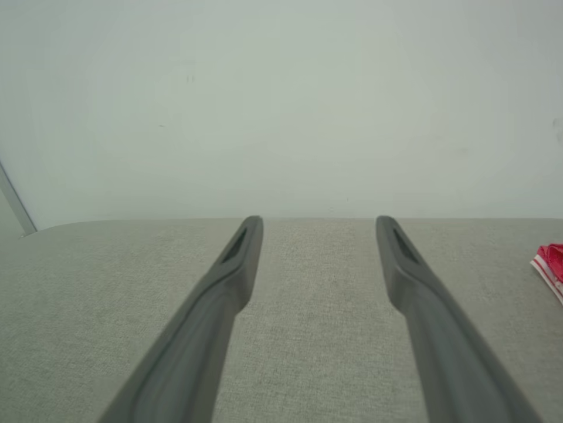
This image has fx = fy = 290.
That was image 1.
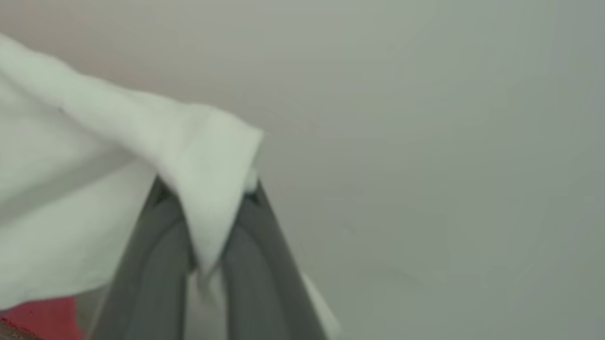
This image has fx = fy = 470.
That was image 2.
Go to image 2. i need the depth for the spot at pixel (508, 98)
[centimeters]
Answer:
28.2 centimetres, roughly.
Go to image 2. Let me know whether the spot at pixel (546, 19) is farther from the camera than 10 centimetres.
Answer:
yes
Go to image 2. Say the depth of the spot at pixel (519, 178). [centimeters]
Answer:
Approximately 31.6 centimetres.
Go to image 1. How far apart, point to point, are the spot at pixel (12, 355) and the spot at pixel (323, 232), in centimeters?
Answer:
37.4 centimetres or so.
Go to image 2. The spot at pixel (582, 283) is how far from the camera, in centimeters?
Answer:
The depth is 36.5 centimetres.
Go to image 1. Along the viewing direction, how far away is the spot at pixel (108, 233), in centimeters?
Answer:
Approximately 56.6 centimetres.
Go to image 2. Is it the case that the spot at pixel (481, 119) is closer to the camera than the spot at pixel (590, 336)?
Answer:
yes
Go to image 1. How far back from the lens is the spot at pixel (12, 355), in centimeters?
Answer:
Looks like 30.4 centimetres.
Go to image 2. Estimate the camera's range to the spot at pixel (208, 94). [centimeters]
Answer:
Depth: 29.2 centimetres.
